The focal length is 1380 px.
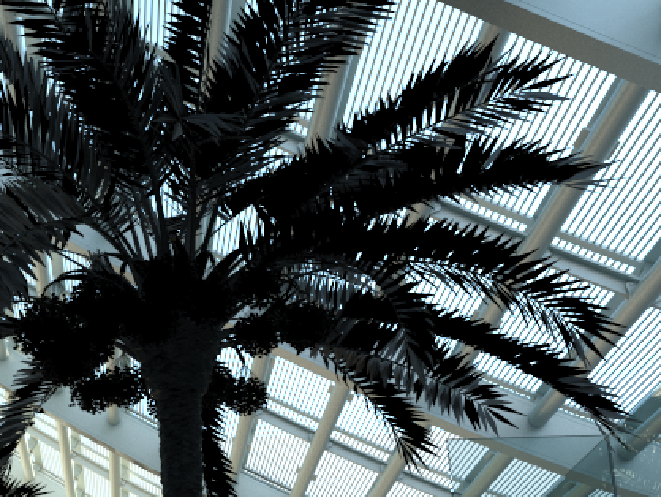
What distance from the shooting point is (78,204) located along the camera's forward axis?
24.0 ft

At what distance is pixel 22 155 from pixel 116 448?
12790 mm

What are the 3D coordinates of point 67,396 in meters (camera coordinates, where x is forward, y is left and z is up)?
(19.81, 3.82, -2.11)

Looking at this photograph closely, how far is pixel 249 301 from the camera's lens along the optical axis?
760 cm

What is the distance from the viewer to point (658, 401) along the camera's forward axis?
3.98 metres

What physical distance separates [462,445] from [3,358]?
16439 mm

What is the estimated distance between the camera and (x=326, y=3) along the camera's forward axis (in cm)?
660

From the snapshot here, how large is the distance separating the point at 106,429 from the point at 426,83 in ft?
44.1

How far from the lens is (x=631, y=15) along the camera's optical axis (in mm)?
8660

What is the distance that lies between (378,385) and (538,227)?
2277mm

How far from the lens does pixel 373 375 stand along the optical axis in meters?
9.22

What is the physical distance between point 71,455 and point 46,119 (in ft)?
50.7

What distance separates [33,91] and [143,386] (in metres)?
2.15

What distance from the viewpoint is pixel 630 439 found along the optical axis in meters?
4.18

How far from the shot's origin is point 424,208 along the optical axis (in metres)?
11.4

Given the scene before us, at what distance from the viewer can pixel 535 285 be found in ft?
26.3

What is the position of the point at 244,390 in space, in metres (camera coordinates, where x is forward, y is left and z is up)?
(8.48, 0.53, -0.86)

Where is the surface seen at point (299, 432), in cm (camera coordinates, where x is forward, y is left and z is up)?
(1697, 37, -226)
